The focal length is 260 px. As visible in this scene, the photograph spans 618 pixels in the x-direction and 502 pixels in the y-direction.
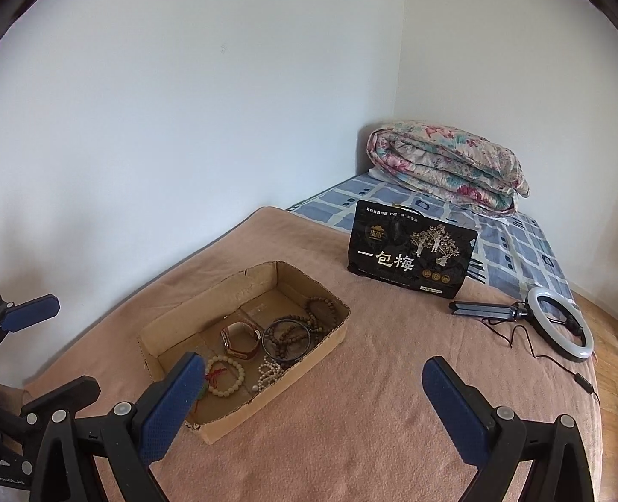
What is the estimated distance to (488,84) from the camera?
995 millimetres

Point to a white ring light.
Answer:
(561, 329)

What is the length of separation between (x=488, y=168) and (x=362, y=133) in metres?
0.579

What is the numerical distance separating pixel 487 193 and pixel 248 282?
3.438 ft

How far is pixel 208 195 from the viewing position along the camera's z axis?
0.543m

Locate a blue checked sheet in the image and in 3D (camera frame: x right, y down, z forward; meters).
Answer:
(518,250), at (0.760, -0.026, 0.733)

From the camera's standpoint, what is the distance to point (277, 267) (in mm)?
440

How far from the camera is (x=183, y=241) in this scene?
0.523m

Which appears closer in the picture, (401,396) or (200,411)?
(200,411)

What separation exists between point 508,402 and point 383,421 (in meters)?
0.223

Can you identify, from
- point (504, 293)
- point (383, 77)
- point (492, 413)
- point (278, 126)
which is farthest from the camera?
point (383, 77)

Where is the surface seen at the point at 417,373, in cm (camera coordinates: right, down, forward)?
(15.9, 17.5, 32.9)

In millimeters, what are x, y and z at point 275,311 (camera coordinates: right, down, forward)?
(-54, 96, 411)

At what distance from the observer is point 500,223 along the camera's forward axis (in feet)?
3.059

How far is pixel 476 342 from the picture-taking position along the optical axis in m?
0.378

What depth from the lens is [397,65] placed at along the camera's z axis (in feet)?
3.925

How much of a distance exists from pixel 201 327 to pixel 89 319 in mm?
248

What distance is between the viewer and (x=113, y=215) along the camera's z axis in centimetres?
36.2

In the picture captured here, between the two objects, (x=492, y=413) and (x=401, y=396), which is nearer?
(x=492, y=413)
